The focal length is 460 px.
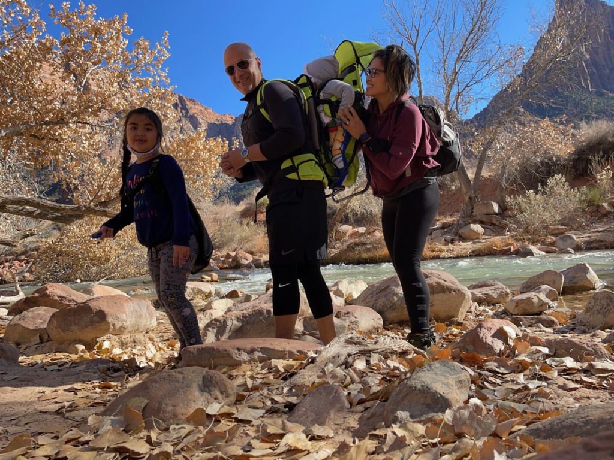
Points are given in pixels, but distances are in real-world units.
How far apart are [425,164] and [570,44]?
1763 cm

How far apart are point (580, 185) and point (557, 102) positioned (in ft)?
80.0

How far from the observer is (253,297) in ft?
22.7

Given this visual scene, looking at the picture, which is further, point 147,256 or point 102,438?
point 147,256

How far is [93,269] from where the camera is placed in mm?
13812

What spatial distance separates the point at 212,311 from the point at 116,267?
10.3m

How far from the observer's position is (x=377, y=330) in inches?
154

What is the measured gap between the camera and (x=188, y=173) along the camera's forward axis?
1250 centimetres

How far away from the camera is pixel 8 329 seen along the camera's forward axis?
161 inches

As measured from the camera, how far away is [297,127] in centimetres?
226

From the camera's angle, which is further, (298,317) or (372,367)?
(298,317)

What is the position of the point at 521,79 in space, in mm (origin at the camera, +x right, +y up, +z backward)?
(7781, 5452, -16625)

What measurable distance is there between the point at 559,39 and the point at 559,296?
47.8 feet

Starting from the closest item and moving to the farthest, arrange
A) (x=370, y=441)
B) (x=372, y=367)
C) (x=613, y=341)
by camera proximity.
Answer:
1. (x=370, y=441)
2. (x=372, y=367)
3. (x=613, y=341)

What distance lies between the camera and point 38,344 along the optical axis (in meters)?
3.88

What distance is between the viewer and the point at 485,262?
35.8 ft

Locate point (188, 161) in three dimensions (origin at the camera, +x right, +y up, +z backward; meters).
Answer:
(-3.22, 1.87, -12.47)

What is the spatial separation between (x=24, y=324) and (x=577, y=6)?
772 inches

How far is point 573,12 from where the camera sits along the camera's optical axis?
16.3 m

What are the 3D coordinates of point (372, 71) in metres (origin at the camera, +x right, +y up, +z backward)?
(0.35, 0.85, -2.46)

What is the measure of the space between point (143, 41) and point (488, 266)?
9.13m

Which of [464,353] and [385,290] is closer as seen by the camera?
[464,353]

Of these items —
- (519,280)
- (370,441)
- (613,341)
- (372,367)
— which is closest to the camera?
(370,441)
